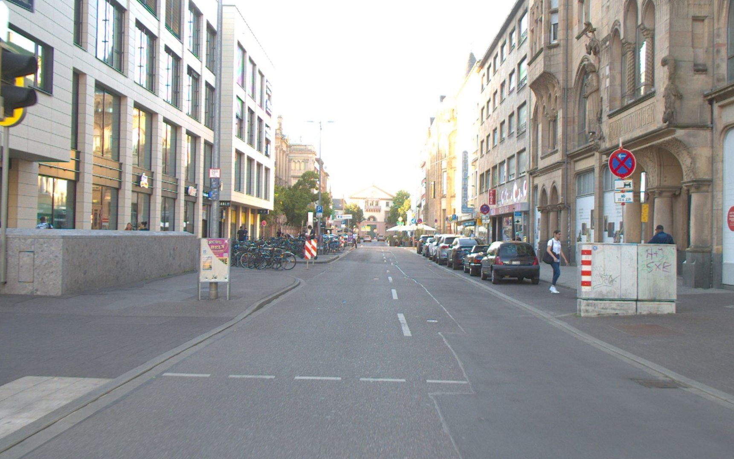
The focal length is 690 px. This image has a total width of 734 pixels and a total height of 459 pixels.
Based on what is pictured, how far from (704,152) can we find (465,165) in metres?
49.2

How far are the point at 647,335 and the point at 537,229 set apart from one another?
31042mm

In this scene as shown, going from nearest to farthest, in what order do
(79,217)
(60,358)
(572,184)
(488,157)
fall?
(60,358) < (79,217) < (572,184) < (488,157)

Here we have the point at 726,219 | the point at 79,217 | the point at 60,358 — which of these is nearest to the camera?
the point at 60,358

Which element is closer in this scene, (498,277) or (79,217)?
(498,277)

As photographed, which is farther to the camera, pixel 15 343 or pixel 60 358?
pixel 15 343

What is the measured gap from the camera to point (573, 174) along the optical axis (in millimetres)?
33662

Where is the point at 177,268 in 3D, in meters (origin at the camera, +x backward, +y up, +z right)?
(-22.56, -1.20, -6.17)

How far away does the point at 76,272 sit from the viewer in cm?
1524

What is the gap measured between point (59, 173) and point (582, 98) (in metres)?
24.2

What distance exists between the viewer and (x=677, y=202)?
2258 centimetres

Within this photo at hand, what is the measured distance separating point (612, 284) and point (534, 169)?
2946 cm

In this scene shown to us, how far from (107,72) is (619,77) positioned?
929 inches

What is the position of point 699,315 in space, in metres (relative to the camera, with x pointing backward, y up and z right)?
(-14.18, -1.69, 6.86)

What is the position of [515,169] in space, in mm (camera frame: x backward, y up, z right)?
(-47400, 3916, 10300)

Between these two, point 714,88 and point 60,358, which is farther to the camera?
point 714,88

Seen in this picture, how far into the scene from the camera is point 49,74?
988 inches

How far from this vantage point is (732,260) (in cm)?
1877

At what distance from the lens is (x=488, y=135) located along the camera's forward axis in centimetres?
5954

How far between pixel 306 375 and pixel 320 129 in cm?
3898

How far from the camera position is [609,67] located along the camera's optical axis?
975 inches

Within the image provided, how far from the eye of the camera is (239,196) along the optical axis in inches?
2341

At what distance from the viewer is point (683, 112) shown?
1947 cm
